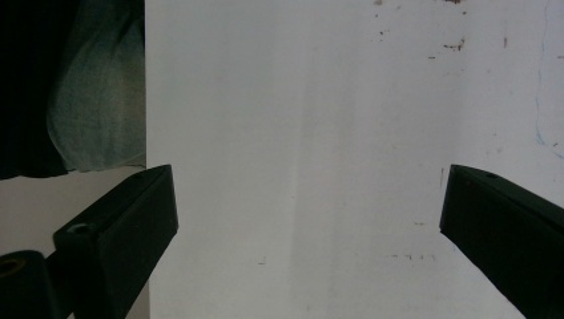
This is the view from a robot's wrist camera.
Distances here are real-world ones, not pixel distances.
### how far the spot at pixel x=314, y=205 from the spot at pixel x=321, y=281
6.3 cm

### Are the camera and the spot at pixel x=250, y=229 more than 20 cm apart? Return a boolean.
True

### Compute the depth of the spot at pixel x=341, y=230 in camera coordinates.
23.0 cm

### How far is the spot at pixel x=341, y=230 to the spot at pixel x=250, y=229?
7.3 cm

### Say whether the spot at pixel x=178, y=184 is located less than 20 cm from the camera that shot this. Return a boolean.
False

### If I'm looking through this camera, how far away is the spot at pixel x=314, y=205?
23.0 cm

### I'd like the distance from the camera to the spot at pixel x=443, y=182.
21.9 cm

### How far is the spot at pixel x=202, y=112 from where the picture was taken?
23.3 cm

